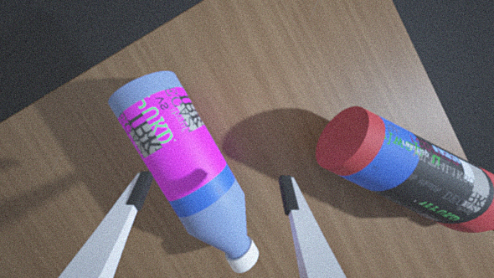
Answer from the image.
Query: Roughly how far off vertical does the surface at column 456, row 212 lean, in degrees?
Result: about 59°
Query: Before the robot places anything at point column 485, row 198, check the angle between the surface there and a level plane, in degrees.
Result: about 6°
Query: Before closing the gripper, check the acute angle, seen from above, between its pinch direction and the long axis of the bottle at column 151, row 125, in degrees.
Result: about 59°
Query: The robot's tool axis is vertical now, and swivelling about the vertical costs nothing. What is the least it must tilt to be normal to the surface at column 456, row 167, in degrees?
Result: about 31°
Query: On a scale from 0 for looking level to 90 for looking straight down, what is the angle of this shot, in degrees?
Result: about 81°
